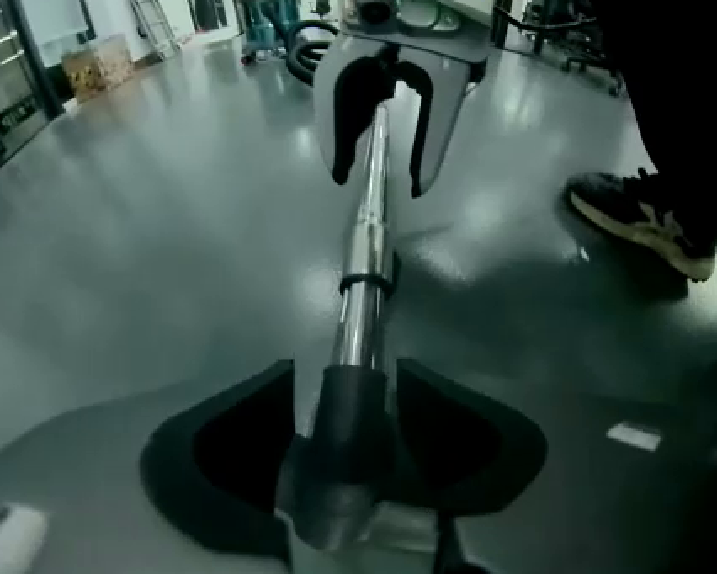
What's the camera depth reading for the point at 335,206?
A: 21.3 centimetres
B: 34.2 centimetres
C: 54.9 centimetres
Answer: B
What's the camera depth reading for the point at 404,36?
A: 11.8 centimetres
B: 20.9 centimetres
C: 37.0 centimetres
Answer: A
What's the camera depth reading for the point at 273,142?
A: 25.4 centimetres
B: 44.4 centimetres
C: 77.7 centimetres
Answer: B
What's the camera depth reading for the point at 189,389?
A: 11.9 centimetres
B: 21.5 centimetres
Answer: B
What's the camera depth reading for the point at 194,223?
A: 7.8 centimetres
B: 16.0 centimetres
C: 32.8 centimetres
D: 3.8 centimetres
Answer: C
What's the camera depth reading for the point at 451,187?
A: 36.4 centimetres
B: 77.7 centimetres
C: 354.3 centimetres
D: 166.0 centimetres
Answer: A
